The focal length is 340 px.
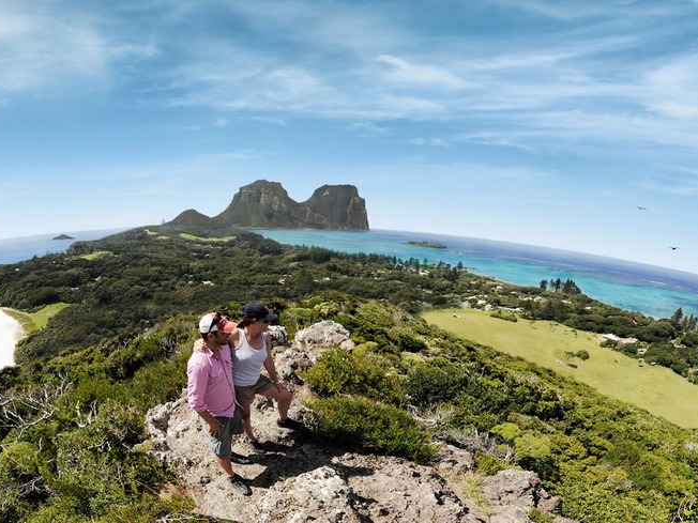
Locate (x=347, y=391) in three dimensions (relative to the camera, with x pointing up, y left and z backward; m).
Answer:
(-3.29, 0.08, -8.53)

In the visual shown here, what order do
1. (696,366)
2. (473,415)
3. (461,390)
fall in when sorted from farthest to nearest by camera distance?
(696,366), (461,390), (473,415)

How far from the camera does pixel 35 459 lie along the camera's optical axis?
5.79 meters

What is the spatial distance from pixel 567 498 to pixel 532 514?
1.65m

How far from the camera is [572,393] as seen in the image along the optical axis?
22917 mm

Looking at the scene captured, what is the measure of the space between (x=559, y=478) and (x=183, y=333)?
1338 centimetres

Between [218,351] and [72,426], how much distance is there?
16.6ft

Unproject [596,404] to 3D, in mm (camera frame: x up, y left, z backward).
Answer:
(-8570, -14473, -21134)

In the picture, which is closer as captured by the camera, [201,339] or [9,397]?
[201,339]

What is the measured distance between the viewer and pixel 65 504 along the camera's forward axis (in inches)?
184

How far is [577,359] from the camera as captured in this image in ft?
157

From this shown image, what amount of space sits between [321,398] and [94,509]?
449 cm

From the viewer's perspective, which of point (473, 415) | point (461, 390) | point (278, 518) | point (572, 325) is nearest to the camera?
point (278, 518)

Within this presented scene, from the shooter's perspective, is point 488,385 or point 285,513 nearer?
point 285,513

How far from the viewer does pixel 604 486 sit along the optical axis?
8.14 m

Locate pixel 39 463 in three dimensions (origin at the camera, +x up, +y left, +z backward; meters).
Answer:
(-3.59, 5.47, -5.71)

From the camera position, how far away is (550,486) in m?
7.31

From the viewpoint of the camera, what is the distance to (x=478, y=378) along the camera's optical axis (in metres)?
14.8

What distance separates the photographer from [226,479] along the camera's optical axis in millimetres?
4908

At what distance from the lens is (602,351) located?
53.6 m

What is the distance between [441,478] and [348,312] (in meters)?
16.5

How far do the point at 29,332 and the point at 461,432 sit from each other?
85666 mm

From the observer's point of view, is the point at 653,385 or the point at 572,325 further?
the point at 572,325
